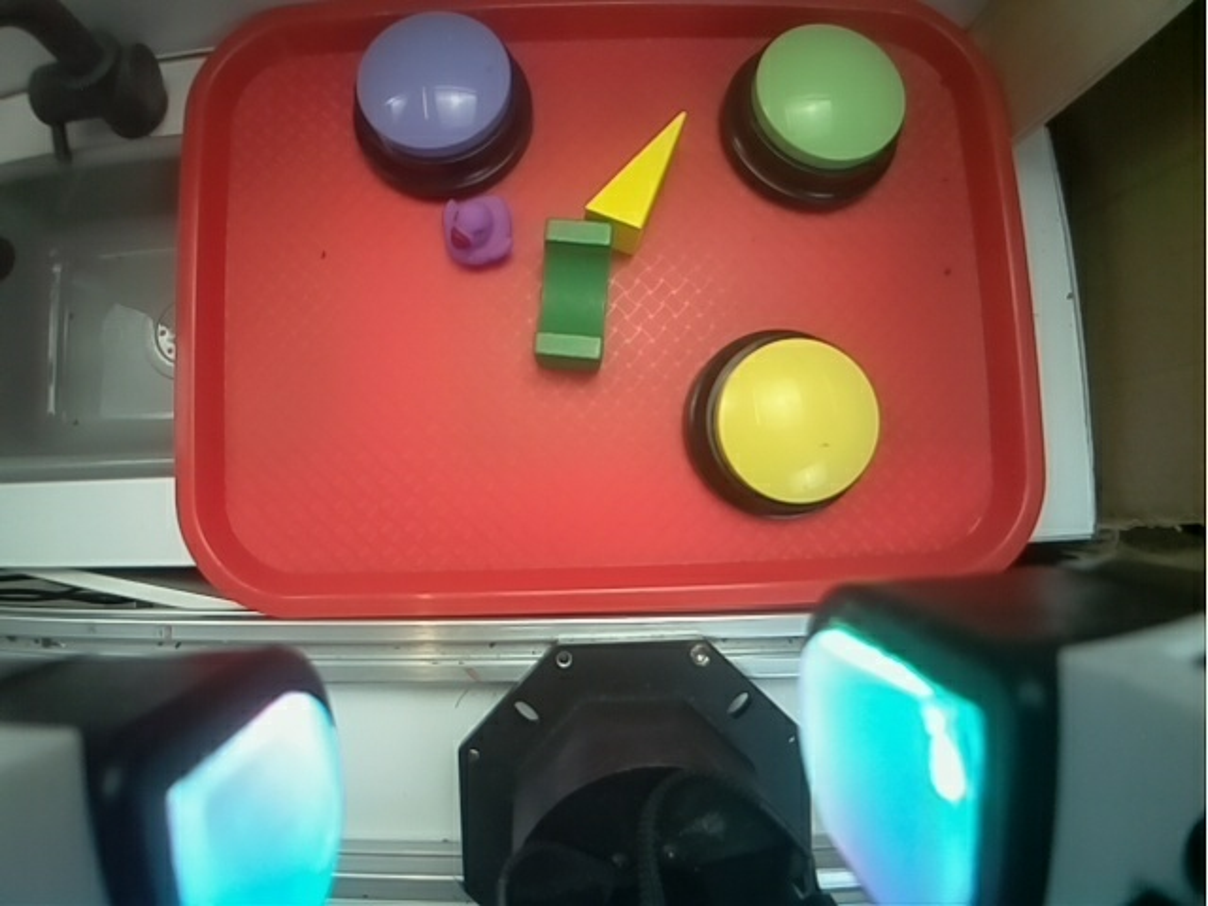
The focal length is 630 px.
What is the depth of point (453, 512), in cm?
30.0
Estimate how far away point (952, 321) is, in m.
0.305
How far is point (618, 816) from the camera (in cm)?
19.9
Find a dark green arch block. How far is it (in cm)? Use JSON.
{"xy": [570, 287], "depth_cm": 28.3}
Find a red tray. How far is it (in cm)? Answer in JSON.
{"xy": [267, 548], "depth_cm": 30.1}
